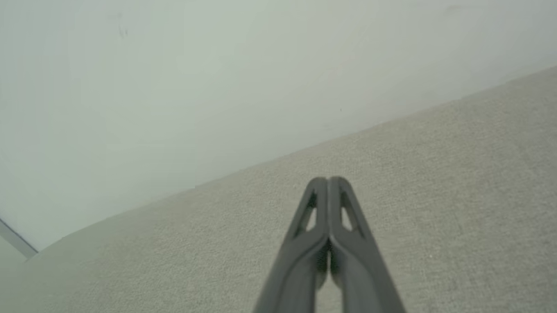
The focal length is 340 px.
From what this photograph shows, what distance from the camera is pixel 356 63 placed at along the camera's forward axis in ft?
1.979

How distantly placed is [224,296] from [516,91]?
1.219ft

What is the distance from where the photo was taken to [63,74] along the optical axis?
747 millimetres

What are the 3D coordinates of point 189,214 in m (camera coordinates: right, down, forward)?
(-0.118, 0.077, 0.472)

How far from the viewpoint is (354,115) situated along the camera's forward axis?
65.3 centimetres

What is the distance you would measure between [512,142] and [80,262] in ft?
1.838

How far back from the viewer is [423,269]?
21.2cm

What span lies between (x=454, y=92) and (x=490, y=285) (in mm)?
490

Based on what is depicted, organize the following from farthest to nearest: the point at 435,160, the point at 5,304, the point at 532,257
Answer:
the point at 5,304 > the point at 435,160 > the point at 532,257

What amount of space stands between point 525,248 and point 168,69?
2.147ft

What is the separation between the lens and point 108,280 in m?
0.414

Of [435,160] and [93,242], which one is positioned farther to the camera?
[93,242]

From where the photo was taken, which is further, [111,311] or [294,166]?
[294,166]

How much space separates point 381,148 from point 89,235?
0.534 meters

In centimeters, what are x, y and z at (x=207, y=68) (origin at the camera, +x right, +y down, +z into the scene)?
(-13.1, -16.6, 66.9)

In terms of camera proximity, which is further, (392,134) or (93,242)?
(93,242)

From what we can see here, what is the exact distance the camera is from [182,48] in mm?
661

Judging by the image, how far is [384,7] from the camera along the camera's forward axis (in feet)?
1.799

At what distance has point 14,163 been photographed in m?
0.916

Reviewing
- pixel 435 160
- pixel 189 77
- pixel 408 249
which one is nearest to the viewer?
pixel 408 249

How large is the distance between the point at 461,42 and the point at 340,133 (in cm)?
27.0

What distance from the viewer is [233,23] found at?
0.617 meters

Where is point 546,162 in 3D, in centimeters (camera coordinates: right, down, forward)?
(20.6, 0.4, 23.5)
